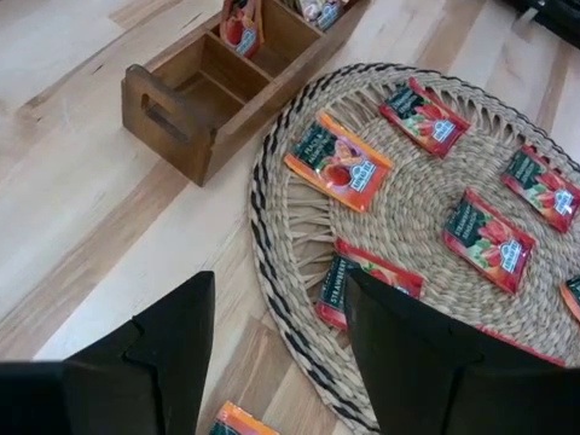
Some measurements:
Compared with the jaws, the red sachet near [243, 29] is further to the left in the image.
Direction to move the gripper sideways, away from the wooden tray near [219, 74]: right.
